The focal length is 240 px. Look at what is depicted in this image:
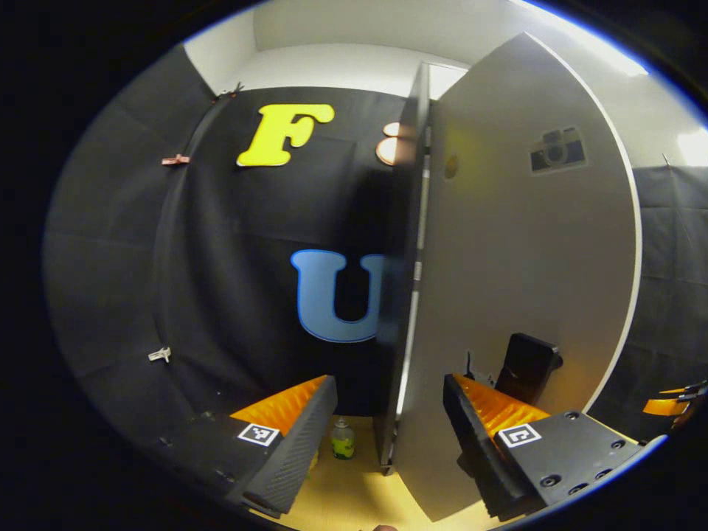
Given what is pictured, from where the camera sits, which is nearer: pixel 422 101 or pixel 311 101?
pixel 422 101

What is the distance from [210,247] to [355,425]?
0.815 meters

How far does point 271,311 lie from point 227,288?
16.4 centimetres

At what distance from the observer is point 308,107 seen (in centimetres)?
67.4

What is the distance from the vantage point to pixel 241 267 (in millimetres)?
659

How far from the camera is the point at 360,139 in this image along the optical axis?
668 millimetres

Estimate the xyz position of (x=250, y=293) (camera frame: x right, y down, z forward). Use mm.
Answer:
(-316, 92, 662)

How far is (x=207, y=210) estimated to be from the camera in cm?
64.9

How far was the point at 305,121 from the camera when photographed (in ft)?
2.213

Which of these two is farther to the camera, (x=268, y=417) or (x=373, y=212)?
(x=373, y=212)

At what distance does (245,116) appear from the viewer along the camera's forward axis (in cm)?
65.5

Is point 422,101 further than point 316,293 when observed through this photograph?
No

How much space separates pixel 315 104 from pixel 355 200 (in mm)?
488

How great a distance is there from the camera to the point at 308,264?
670 mm

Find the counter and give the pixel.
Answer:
[363,487]

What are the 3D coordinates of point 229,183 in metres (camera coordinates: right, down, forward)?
(-0.419, -0.300, 0.655)

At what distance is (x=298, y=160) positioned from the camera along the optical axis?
66.5 cm

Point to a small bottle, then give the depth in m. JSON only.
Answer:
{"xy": [344, 439], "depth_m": 0.427}

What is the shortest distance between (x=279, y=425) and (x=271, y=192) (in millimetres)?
705
